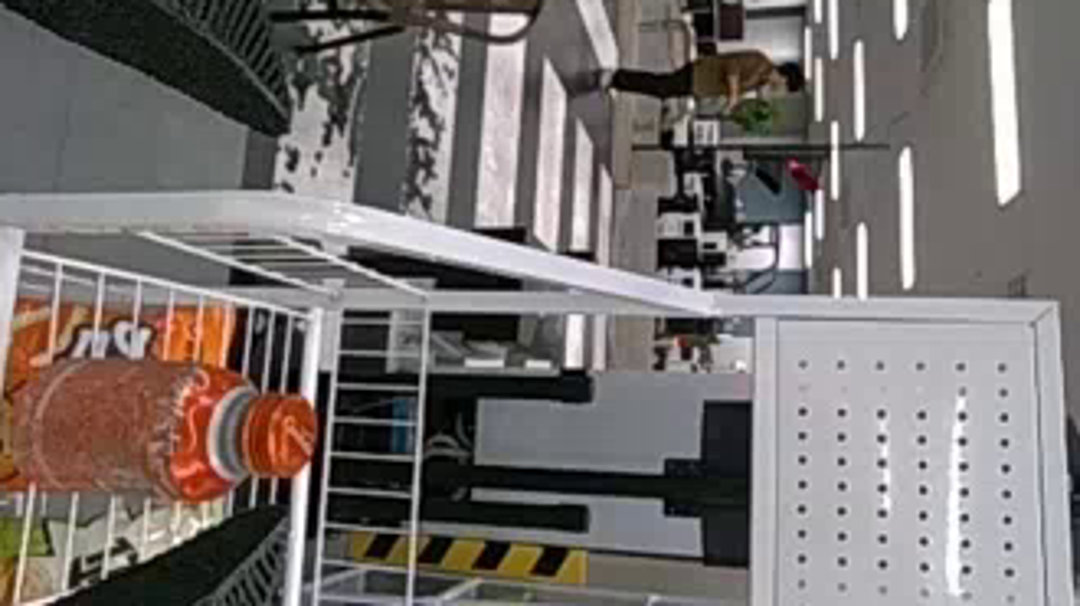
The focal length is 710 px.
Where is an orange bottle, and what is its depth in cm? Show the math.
Position in the image: (129, 427)
Endpoints: (13, 419), (313, 441)
Size in the image = sqrt((313 - 13)^2 + (441 - 419)^2) = 301 px
Actual size: about 13.4 cm
Distance = focal length * actual size / size in the image = 710 * 13.4 / 301 = 31.6 cm
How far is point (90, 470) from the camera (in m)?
0.313
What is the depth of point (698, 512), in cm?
136.9
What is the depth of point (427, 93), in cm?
287.3
